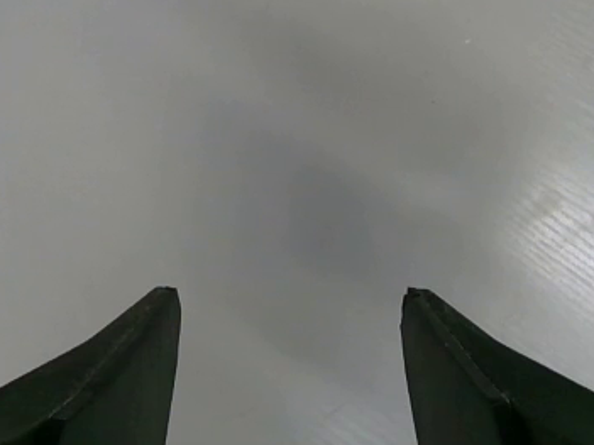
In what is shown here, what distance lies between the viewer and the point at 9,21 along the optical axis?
33.8cm

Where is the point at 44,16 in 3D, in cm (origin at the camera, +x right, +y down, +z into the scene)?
(-12.7, -10.4, 33.3)

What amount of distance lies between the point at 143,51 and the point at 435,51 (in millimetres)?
139

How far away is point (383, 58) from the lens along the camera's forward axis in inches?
11.42

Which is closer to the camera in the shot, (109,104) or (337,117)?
(337,117)

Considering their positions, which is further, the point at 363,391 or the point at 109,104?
the point at 109,104

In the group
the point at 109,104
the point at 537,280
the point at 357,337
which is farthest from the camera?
the point at 109,104

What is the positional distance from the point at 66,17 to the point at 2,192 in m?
0.10

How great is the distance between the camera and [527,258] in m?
0.28

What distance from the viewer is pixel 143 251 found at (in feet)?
1.07

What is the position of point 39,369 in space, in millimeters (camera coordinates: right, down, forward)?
(-38, 22, 98)

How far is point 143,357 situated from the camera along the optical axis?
0.372 ft

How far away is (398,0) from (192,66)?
0.10m

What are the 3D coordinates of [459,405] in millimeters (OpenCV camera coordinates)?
(24, 27, 100)

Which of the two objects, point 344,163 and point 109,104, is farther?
point 109,104

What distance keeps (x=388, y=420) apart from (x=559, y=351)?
0.08m

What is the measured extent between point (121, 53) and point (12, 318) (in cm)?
15.0

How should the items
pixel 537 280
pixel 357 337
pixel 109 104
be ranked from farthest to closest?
pixel 109 104
pixel 357 337
pixel 537 280

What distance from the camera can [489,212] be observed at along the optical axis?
283 mm

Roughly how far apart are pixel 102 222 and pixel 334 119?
5.01 inches

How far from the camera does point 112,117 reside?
1.071 feet

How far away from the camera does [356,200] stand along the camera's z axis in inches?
11.73

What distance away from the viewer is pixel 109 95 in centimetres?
32.6
